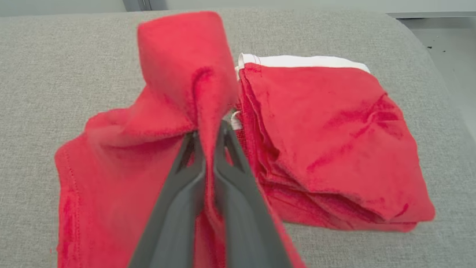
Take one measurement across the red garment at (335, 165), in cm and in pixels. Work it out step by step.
Actual span ≈ 15.3 cm
Opposite edges: (334, 228), (339, 67)
Span in the image = √((339 - 334)² + (228 - 67)²) = 161 px
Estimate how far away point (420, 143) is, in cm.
28.2
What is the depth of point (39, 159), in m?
0.274
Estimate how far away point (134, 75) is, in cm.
32.5
